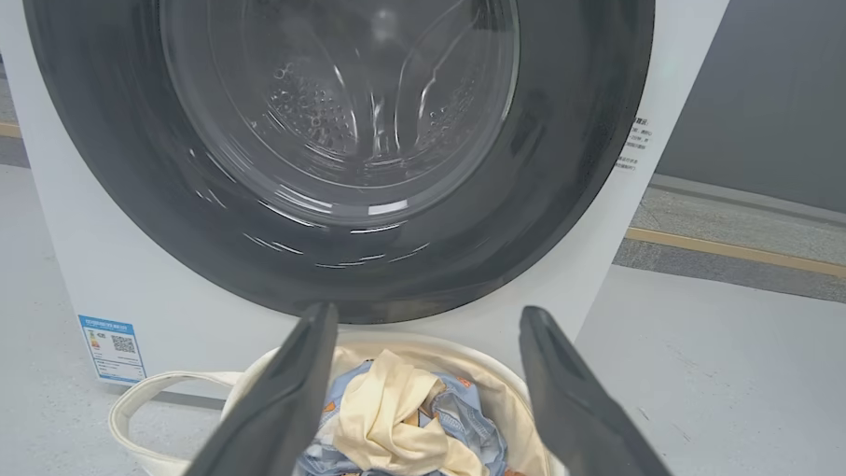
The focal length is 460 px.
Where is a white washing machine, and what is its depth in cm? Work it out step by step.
Position in the image: (339, 121)
Edge pixels: (32, 163), (656, 163)
Apparent size = 656 - 32 = 624 px
Real size ≈ 60.0 cm
Distance = focal length · real size / apparent size = 460 · 60.0 / 624 = 44.2 cm
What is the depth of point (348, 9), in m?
0.376
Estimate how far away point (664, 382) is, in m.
0.861
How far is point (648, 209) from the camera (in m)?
1.233
